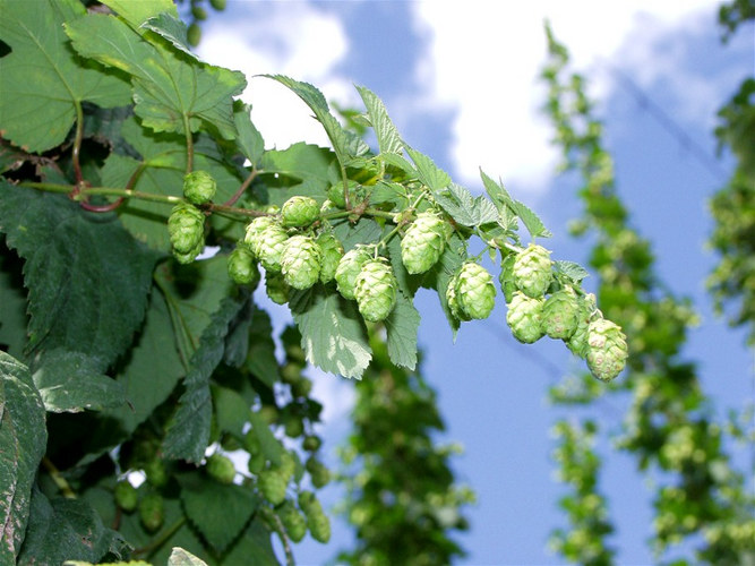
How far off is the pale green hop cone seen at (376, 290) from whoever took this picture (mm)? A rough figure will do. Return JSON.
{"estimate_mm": 537}

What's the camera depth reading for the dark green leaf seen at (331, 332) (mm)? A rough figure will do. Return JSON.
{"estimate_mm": 615}

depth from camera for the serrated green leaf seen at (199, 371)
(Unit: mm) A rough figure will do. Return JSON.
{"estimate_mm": 682}

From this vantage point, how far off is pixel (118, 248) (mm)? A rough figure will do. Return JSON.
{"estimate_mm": 696}

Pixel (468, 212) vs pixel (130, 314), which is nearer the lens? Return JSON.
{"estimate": "pixel (468, 212)"}

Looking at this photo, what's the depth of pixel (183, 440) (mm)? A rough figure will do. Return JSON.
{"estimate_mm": 690}

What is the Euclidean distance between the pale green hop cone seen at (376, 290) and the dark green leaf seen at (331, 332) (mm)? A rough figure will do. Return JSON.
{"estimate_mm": 85}

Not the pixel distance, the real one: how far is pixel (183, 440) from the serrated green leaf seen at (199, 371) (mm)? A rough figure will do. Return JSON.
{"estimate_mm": 42}

